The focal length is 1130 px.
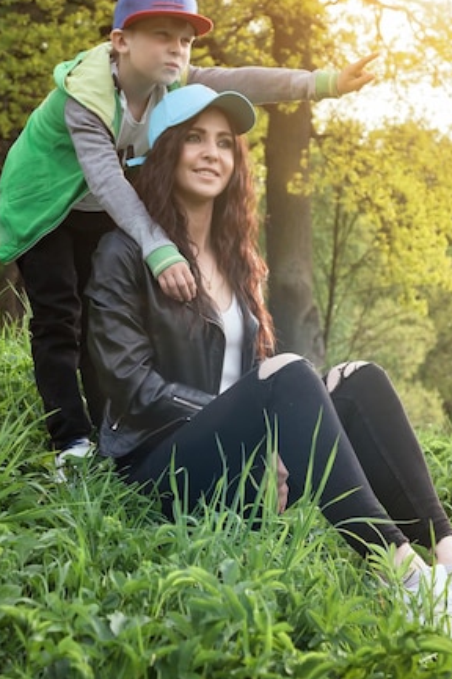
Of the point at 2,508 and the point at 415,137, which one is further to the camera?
the point at 415,137

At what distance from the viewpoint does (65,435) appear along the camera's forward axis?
3.85 meters

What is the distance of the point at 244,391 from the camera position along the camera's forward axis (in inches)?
125

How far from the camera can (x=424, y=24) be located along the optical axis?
11.3 metres

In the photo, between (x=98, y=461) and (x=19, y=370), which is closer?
(x=98, y=461)

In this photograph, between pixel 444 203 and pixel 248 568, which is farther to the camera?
pixel 444 203

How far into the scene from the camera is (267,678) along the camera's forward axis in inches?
88.7

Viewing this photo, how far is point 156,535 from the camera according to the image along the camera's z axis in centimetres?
295

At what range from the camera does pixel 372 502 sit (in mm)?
3085

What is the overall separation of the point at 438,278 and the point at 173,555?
11031 mm

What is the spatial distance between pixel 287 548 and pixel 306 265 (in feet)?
31.0

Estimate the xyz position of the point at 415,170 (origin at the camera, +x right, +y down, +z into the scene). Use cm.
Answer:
(215, -192, 1265)

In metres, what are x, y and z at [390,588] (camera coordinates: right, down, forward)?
(0.43, 0.65, 2.98)

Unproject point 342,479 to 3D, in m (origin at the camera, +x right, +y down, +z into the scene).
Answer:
(0.32, 0.38, 3.06)

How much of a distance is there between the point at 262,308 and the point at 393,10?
865 cm

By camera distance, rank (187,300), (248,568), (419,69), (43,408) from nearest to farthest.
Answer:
(248,568)
(187,300)
(43,408)
(419,69)

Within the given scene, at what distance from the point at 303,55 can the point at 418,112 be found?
5.93 ft

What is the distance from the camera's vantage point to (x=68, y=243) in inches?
156

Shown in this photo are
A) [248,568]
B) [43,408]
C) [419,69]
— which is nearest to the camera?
[248,568]

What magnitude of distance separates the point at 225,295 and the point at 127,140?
668 mm

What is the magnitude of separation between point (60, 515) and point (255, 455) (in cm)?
57

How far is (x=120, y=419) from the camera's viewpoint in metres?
3.42

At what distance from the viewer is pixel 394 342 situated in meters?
27.6
